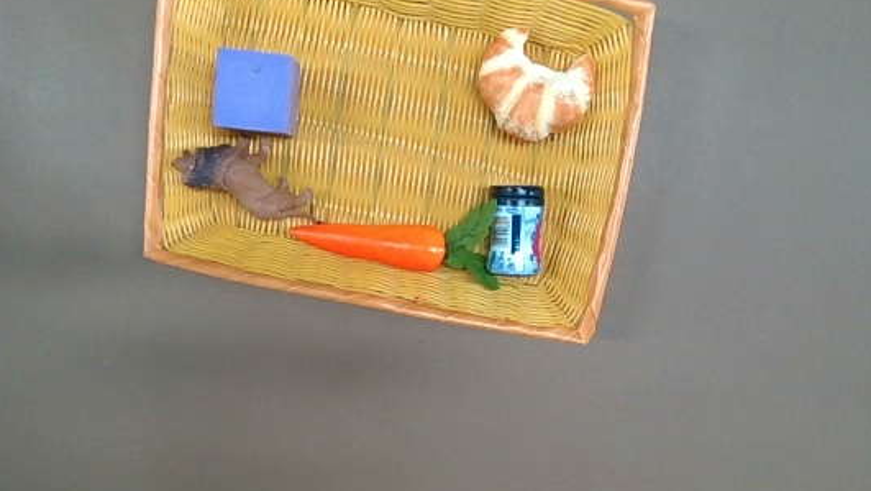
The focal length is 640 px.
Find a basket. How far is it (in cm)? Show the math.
Location: (389, 27)
Edges: (153, 80), (629, 176)
Size in the image = sqrt((629 - 153)^2 + (176 - 80)^2) = 486 px
Physical size ≈ 39.5 cm
Depth = focal length * physical size / size in the image = 640 * 39.5 / 486 = 52.0 cm
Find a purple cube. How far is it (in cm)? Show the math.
Location: (258, 84)
Edges: (215, 87), (297, 95)
Size in the image = sqrt((297 - 215)^2 + (95 - 87)^2) = 82 px
Physical size ≈ 6.5 cm
Depth = focal length * physical size / size in the image = 640 * 6.5 / 82 = 50.7 cm
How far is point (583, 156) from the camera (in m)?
0.570
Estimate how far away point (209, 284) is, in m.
0.602
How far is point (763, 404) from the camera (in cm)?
62.3
